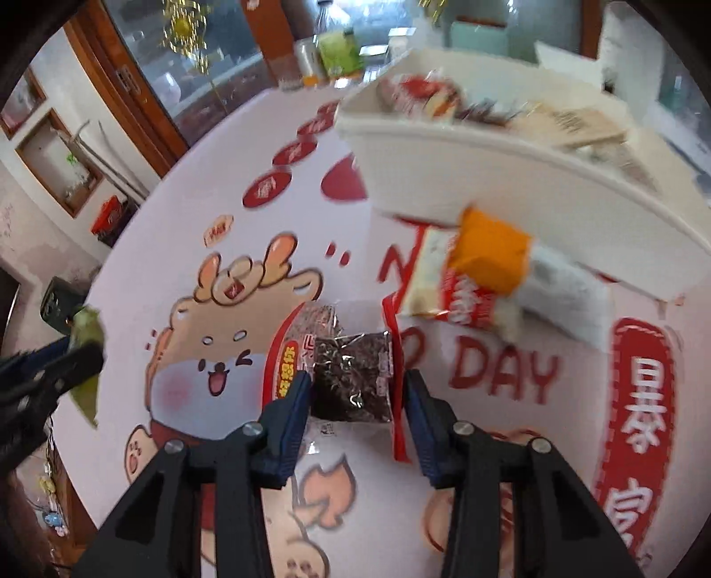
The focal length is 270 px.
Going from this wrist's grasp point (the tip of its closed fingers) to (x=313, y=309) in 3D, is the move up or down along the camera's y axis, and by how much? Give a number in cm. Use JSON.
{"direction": "up", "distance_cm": 3.5}

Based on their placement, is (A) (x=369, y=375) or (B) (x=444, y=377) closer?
(A) (x=369, y=375)

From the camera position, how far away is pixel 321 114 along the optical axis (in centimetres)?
32.5

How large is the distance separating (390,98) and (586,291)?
218 mm

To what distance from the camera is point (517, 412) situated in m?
0.125

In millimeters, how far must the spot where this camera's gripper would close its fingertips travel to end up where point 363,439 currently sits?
38

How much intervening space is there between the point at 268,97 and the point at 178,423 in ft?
2.048

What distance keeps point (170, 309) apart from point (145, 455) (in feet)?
0.452

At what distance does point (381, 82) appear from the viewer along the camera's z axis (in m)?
0.172

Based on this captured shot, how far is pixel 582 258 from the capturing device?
0.464 feet

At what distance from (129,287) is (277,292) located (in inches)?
9.07

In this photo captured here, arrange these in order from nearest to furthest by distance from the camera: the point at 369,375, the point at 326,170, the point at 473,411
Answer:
the point at 369,375 < the point at 473,411 < the point at 326,170

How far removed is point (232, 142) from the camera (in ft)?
1.162

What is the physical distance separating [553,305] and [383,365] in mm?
103

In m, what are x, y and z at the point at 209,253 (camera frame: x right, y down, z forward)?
(-0.142, -0.051, 0.232)

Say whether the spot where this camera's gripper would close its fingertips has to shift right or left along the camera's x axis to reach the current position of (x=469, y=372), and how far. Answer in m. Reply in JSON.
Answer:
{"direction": "right", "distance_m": 0.063}

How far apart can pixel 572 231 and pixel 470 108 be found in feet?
0.522

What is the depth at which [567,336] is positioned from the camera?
13.4 cm

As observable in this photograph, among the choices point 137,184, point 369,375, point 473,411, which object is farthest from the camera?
point 137,184

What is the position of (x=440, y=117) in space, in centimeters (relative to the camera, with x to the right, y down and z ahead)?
(7.5, -16.8, 19.1)

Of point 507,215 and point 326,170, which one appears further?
point 326,170

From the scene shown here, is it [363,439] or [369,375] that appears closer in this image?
[369,375]

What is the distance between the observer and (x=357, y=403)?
99 millimetres

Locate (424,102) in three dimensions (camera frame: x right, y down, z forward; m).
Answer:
(0.059, -0.177, 0.183)

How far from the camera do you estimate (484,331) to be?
0.150 metres

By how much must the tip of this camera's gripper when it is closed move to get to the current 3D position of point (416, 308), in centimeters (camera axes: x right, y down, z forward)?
(3.4, -3.5, 2.7)

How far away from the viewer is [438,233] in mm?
174
